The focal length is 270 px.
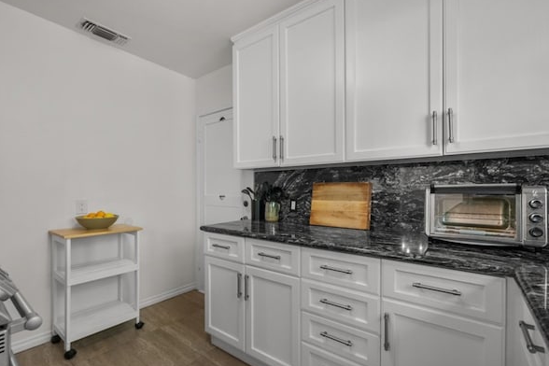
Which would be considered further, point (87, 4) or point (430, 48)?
point (87, 4)

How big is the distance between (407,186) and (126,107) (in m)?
2.65

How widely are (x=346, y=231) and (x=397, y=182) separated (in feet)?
1.56

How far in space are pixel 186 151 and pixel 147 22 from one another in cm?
135

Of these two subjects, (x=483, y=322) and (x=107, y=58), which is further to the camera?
(x=107, y=58)

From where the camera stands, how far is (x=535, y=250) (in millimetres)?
1165

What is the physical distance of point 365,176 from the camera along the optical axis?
1964 millimetres

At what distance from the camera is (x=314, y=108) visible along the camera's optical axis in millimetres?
1893

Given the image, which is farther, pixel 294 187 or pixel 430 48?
pixel 294 187

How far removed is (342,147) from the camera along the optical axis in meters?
1.77

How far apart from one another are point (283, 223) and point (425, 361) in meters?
1.33

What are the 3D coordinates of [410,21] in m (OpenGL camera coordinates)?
(0.76, 0.90, -1.51)

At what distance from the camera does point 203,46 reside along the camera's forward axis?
2596 millimetres

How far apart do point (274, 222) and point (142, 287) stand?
64.5 inches

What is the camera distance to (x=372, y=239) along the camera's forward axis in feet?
5.01

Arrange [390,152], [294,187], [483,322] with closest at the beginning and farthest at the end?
1. [483,322]
2. [390,152]
3. [294,187]

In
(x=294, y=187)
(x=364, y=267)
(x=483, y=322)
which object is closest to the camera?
(x=483, y=322)

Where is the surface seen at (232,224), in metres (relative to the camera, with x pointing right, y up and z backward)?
(-0.34, -0.34, -2.22)

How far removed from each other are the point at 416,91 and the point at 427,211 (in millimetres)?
664

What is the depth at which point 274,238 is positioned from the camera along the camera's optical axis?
1.65 m

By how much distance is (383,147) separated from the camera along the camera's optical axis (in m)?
1.62

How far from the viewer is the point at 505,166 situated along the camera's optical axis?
1.48 meters

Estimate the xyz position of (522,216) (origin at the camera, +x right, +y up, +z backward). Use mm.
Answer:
(1092, -146, -1163)
